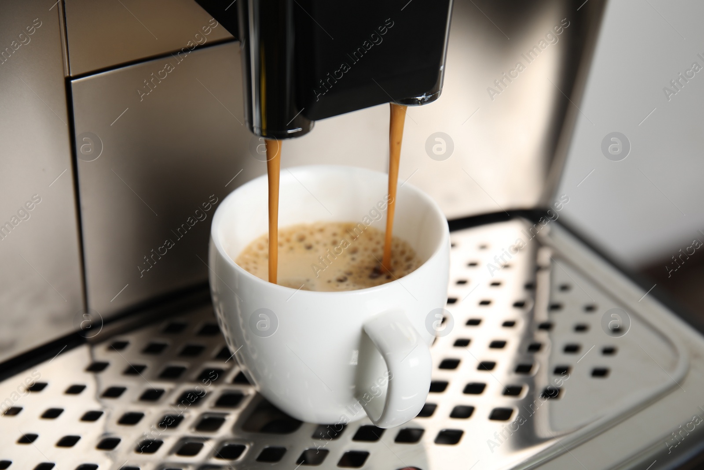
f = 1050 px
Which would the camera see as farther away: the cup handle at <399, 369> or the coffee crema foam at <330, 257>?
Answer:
the coffee crema foam
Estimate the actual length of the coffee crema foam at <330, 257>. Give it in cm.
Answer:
7.0 cm
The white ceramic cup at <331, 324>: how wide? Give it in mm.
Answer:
80 mm
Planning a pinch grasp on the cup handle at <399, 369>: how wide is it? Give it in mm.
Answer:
14 mm
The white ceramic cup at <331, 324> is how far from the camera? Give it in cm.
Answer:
34.4 cm
